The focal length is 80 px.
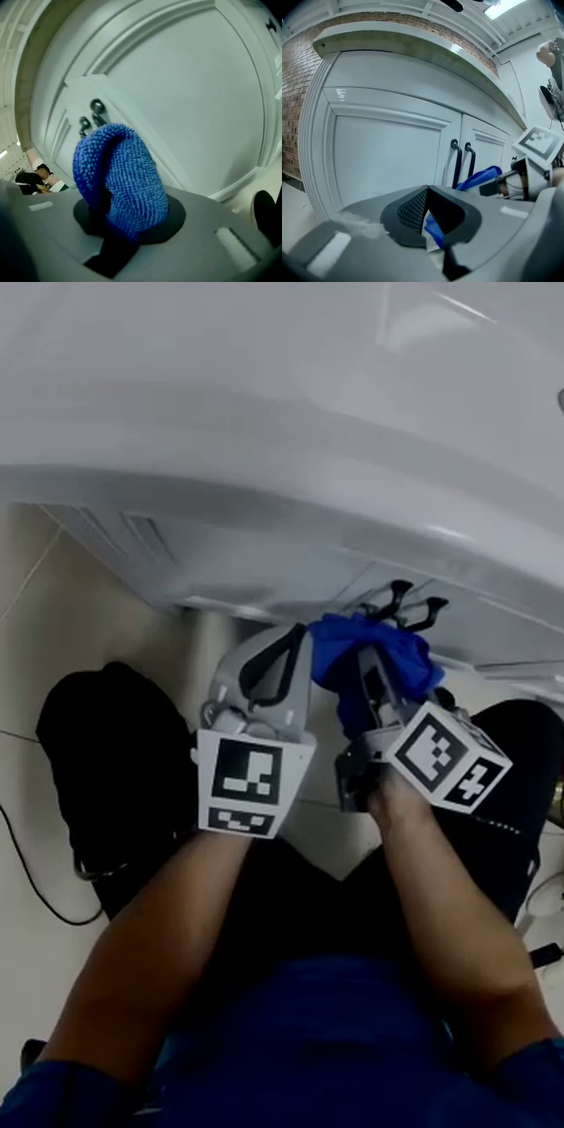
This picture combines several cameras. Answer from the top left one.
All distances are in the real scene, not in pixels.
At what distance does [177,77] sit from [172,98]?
0.078 feet

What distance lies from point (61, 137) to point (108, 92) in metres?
0.145

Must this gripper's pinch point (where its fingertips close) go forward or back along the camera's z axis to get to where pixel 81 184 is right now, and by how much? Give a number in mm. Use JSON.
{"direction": "back", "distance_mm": 67}

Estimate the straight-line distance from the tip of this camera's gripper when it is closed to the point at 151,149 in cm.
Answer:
5.1

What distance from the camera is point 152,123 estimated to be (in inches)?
3.87

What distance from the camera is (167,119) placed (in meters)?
0.094

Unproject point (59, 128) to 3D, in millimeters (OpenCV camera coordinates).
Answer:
(-155, -23, 115)

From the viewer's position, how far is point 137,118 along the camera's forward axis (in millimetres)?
96

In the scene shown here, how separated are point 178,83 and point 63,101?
16.2 cm

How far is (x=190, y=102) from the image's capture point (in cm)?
8.2

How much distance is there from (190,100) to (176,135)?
4.5 centimetres

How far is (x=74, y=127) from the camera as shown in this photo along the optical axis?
11.2cm

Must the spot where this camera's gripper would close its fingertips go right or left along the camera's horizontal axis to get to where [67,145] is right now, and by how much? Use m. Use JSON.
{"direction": "left", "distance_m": 0.136}

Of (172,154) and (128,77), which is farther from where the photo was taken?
(172,154)

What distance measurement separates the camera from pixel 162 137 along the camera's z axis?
106 millimetres

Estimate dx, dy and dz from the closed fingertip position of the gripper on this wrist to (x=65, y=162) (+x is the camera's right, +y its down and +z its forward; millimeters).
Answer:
(-181, 10, 61)

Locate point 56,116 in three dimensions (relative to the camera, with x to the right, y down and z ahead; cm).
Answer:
(-15.0, -4.4, 10.3)

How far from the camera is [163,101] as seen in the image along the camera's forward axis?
8.6 cm

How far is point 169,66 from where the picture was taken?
0.067 metres

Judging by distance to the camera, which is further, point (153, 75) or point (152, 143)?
point (152, 143)

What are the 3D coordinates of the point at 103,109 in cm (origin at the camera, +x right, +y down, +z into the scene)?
(-4.4, -3.8, 9.0)

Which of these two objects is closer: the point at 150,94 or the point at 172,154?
the point at 150,94

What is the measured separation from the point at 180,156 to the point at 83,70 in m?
0.176

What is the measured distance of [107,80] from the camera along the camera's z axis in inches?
3.01

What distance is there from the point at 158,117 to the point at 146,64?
2.34 inches
